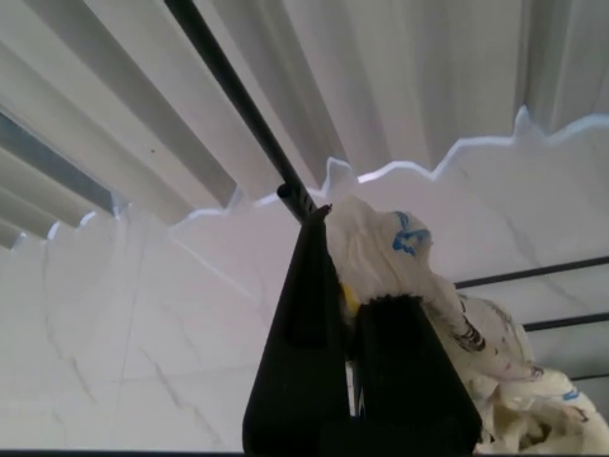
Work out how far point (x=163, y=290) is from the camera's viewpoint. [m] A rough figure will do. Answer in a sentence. That's 1.5 m.
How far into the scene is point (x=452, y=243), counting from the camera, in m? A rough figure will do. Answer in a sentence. Its depth is about 1.2 m.
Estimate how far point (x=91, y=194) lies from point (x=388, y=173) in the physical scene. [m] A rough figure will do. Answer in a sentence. They're about 1.2 m apart.
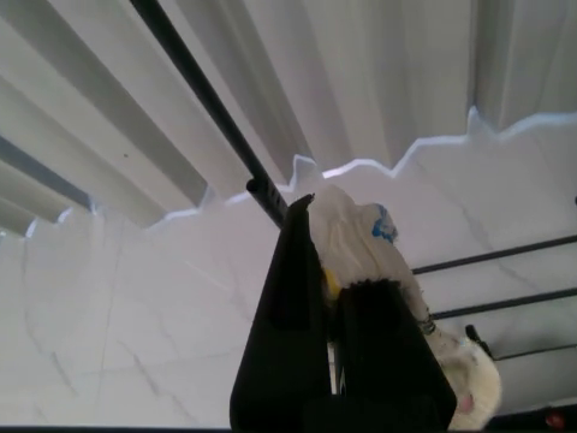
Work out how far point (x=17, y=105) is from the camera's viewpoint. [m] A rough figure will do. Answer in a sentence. That's 1.0 m.
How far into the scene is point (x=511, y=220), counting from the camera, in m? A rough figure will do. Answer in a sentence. Its depth is about 1.2 m.
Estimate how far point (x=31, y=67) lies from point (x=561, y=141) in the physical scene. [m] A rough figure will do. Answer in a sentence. They're about 1.5 m apart.
